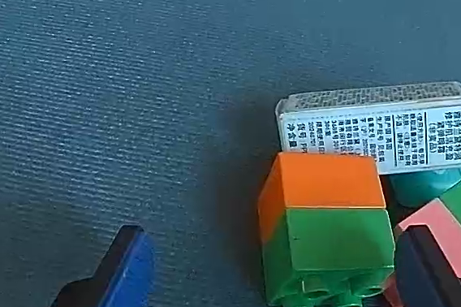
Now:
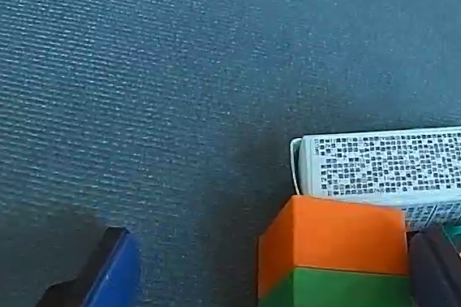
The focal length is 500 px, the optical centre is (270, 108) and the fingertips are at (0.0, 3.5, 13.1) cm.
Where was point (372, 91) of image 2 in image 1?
[360, 82]
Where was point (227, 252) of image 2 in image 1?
[227, 207]
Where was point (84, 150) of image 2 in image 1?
[102, 131]
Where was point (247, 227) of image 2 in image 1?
[245, 185]
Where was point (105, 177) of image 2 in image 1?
[120, 151]
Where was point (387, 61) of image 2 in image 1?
[374, 57]
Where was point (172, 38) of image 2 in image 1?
[180, 41]
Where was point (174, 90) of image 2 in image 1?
[181, 83]
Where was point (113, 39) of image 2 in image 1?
[128, 42]
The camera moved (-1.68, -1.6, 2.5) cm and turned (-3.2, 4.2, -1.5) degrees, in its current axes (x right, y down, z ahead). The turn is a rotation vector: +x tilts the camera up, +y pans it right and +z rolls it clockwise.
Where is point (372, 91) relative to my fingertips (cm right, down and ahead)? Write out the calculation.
Match in image 1: (360, 82)
Lens distortion: small
Corrected for the turn = (360, 82) rotated by (3.2, -4.2, 1.5) degrees = (324, 56)
Parallax in x = 324 - 372 = -48 px
Pixels from centre = 324 - 270 = 54 px
Depth = (focal length * move right - pixels from centre * move ahead) / parallax = (500 * (-1.68) - 54 * 2.5) / (-48) = (-840 - 135) / (-48) = -975 / (-48) = 20.3 cm
Right of the camera = (x - centre x) * depth / focal length = (372 - 270) * 20.3 / 500 = 4.1 cm
Down from the camera = (y - centre y) * depth / focal length = (91 - 108) * 20.3 / 500 = -0.7 cm
Offset = (right, down, depth) - fingertips = (4.1, -0.7, 20.3) - (0.0, 3.5, 13.1) = (4.1, -4.2, 7.2) cm
If I closed now, would that point be between the fingertips? no
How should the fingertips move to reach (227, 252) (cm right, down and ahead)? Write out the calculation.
Match in image 1: (227, 207)
Lens distortion: small
Corrected for the turn = (227, 207) rotated by (3.2, -4.2, 1.5) degrees = (188, 177)
Parallax in y = 177 - 252 = -75 px
Pixels from centre = 177 - 108 = 69 px
Depth = (focal length * move down - pixels from centre * move ahead) / parallax = (500 * (-1.6) - 69 * 2.5) / (-75) = (-800 - 172.5) / (-75) = -972.5 / (-75) = 13.0 cm
Right of the camera ≈ -1.2 cm
Down from the camera ≈ 3.9 cm
Offset = (right, down, depth) - fingertips = (-1.2, 3.9, 13.0) - (0.0, 3.5, 13.1) = (-1.2, 0.4, -0.1) cm
If I closed now, would that point be between the fingertips? yes
